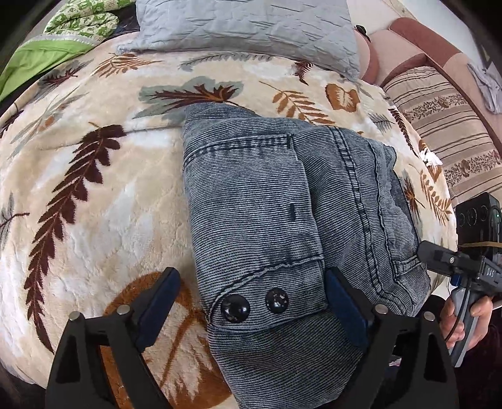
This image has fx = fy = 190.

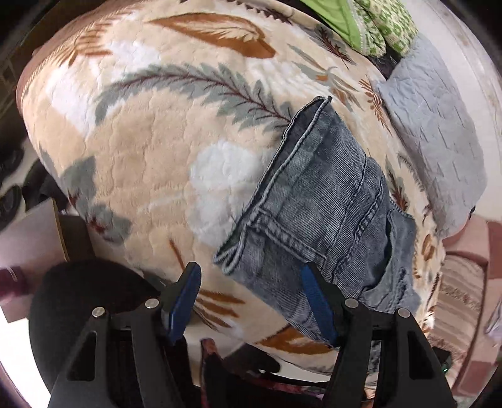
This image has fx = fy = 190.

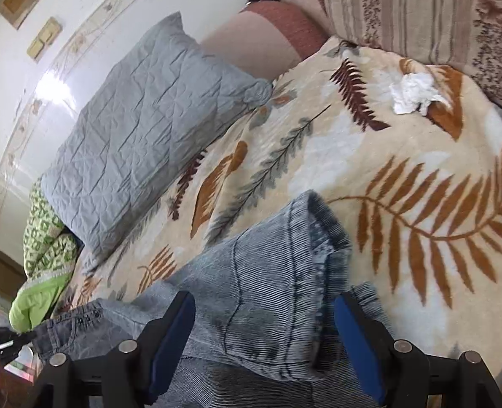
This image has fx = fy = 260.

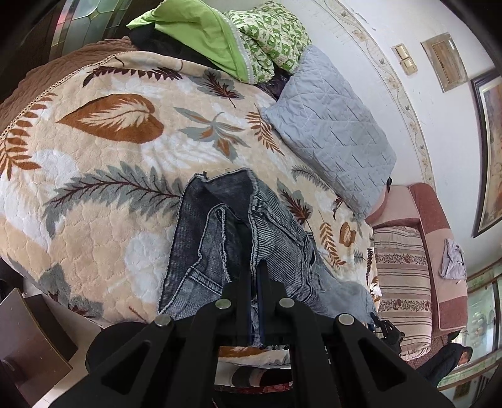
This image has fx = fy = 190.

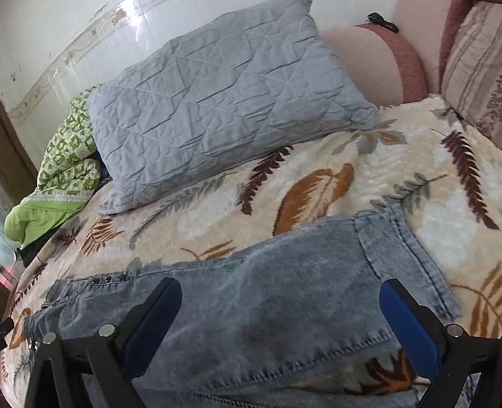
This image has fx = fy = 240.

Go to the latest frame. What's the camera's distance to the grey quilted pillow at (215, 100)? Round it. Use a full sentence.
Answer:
The depth of the grey quilted pillow at (215, 100) is 43cm.
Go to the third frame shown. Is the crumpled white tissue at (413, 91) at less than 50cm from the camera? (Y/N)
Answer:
Y.
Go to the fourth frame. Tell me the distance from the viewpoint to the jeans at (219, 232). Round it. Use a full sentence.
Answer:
Seen from the camera, the jeans at (219, 232) lie at a depth of 23cm.
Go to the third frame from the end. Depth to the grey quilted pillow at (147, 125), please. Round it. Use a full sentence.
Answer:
The camera depth at the grey quilted pillow at (147, 125) is 51cm.
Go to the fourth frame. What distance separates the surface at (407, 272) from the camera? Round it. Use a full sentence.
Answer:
The photo places the surface at (407, 272) at a depth of 70cm.
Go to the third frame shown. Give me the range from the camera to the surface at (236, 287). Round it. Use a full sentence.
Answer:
The camera's distance to the surface at (236, 287) comes out to 19cm.
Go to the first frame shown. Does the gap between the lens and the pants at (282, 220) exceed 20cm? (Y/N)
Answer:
N.
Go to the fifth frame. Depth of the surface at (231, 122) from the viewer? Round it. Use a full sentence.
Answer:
The z-distance from the camera to the surface at (231, 122) is 42cm.
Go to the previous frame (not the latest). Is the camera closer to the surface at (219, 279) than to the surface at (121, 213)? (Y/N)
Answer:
N.
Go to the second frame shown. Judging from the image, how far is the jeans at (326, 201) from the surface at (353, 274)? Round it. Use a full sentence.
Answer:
The real-world distance between the jeans at (326, 201) and the surface at (353, 274) is approximately 8cm.
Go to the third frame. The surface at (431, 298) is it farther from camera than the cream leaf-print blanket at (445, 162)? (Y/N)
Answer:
N.
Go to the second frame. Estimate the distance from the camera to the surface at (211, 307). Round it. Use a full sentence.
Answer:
The range from the camera to the surface at (211, 307) is 15cm.
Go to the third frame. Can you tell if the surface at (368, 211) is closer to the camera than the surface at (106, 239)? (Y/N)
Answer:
Y.
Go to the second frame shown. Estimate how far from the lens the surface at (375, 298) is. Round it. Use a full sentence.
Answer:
Measured from the camera, the surface at (375, 298) is 20cm away.
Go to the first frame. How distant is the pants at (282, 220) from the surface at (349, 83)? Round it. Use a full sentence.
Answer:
The surface at (349, 83) and the pants at (282, 220) are 54cm apart.
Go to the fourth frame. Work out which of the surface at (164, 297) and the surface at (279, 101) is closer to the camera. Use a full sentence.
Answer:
Of the two, the surface at (164, 297) and the surface at (279, 101), the one nearest the camera is the surface at (164, 297).
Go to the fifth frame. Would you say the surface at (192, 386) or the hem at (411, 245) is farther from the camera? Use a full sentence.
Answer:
Between the surface at (192, 386) and the hem at (411, 245), the greater distance from the camera belongs to the hem at (411, 245).
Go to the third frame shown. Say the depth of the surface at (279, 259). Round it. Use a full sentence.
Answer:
The surface at (279, 259) lies at roughly 17cm from the camera.
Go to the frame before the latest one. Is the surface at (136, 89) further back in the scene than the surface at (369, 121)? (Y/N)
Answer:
N.
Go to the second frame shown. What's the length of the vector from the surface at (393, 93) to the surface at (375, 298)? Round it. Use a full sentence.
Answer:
The actual distance between the surface at (393, 93) and the surface at (375, 298) is close to 52cm.
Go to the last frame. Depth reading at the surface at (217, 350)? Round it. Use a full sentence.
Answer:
The distance between the lens and the surface at (217, 350) is 18cm.
